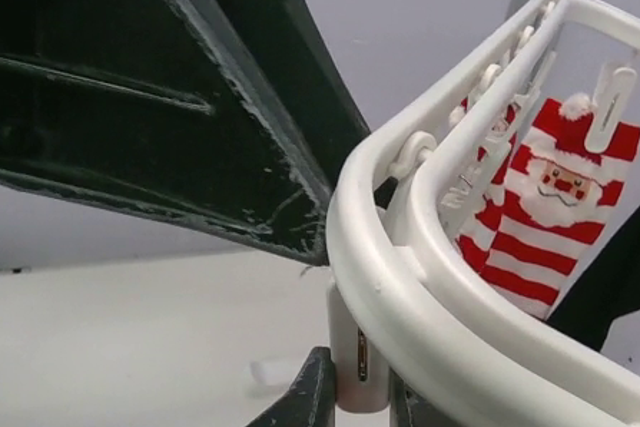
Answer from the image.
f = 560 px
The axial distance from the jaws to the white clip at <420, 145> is 0.9 inches.
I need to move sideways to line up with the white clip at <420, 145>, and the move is 0.5 inches right.
